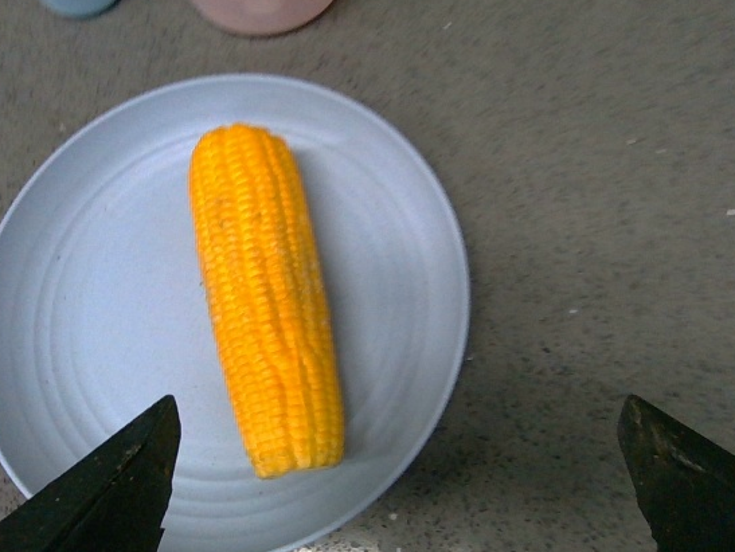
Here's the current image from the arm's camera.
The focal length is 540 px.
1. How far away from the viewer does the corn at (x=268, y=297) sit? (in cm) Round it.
about 21 cm
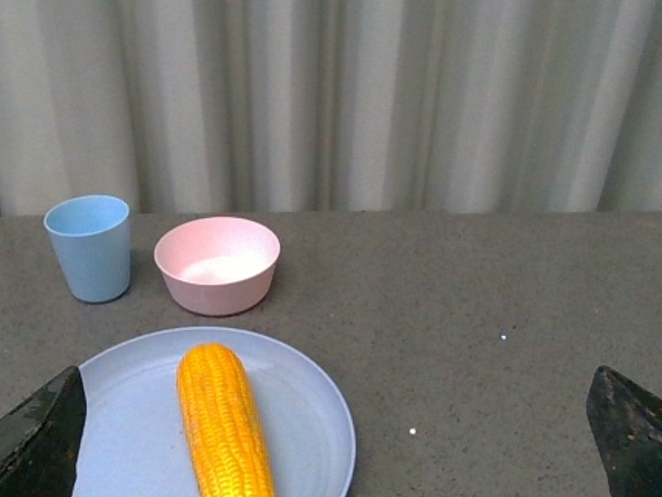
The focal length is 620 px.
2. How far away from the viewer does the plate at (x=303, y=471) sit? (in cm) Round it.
about 41 cm
